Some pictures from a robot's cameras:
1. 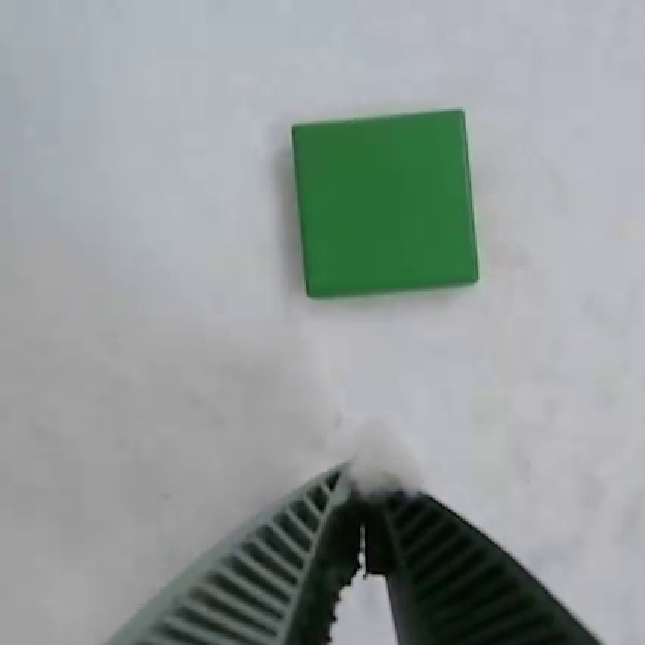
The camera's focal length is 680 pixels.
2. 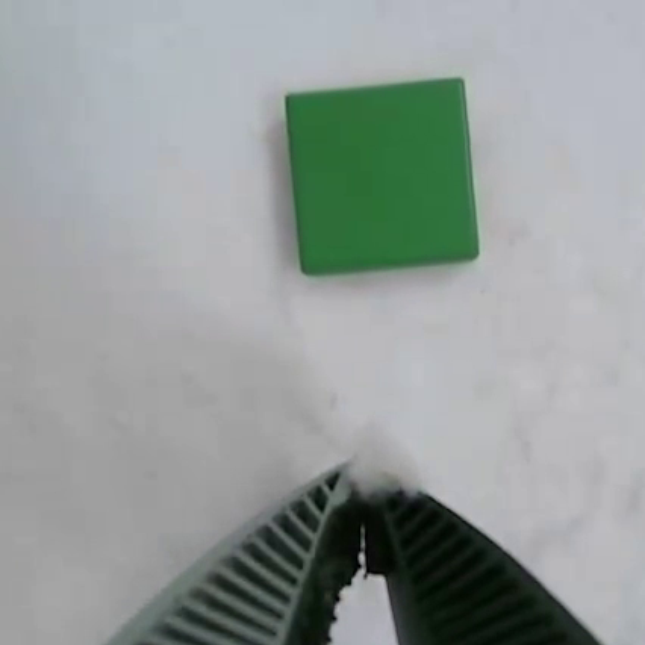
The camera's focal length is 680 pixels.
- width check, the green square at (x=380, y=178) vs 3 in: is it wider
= no
